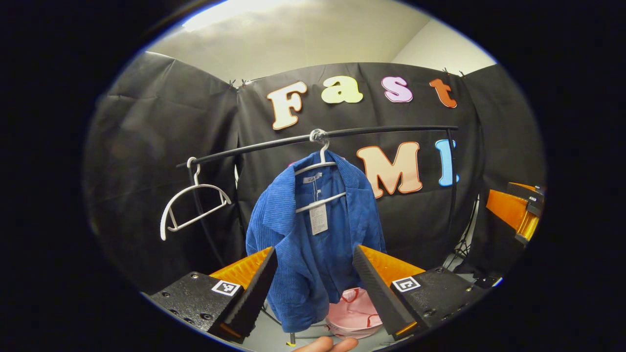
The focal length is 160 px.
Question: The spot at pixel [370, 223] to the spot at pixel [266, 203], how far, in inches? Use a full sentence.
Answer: The straight-line distance between the spot at pixel [370, 223] and the spot at pixel [266, 203] is 11.4 in.

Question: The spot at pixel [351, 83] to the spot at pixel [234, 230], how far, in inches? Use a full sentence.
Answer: The straight-line distance between the spot at pixel [351, 83] and the spot at pixel [234, 230] is 47.8 in.

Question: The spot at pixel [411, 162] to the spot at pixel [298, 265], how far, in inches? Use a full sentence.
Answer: The straight-line distance between the spot at pixel [411, 162] and the spot at pixel [298, 265] is 30.3 in.

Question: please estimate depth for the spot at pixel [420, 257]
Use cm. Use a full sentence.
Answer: In this image, the depth of the spot at pixel [420, 257] is roughly 64.0 cm.

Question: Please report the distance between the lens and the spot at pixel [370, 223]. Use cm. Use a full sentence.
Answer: The spot at pixel [370, 223] lies at roughly 39.0 cm from the camera.

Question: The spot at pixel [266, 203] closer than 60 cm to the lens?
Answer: Yes.

